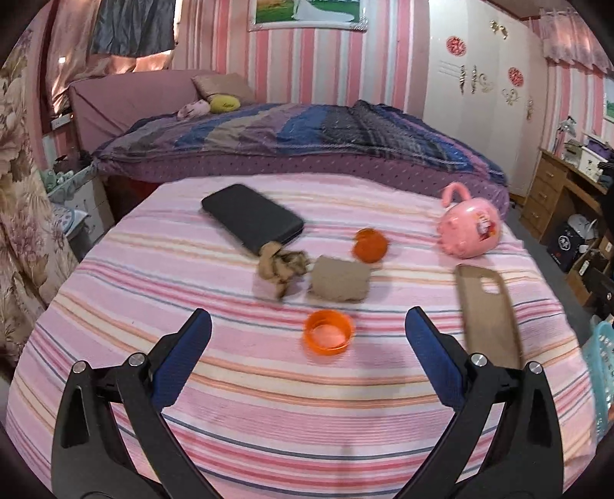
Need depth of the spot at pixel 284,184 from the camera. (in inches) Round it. 15 in
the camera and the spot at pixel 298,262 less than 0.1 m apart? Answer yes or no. no
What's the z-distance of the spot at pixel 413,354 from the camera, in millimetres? 170 mm
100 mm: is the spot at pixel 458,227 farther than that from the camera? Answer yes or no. yes
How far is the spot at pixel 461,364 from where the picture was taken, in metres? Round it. 0.06 m
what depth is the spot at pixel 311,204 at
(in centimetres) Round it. 34 cm
